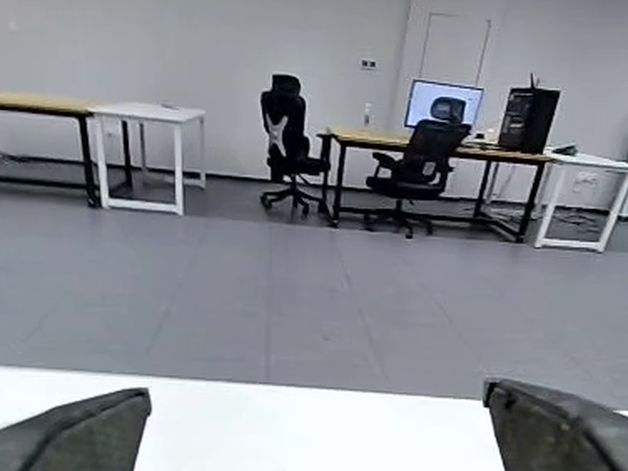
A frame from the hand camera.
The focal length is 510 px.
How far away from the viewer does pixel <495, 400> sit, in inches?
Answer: ~3.6 in
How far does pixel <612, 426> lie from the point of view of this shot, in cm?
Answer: ~6.3 cm
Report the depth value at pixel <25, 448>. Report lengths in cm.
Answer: ~6.3 cm
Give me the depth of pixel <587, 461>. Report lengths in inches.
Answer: ~2.4 in
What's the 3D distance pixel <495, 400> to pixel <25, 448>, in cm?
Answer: ~7.7 cm
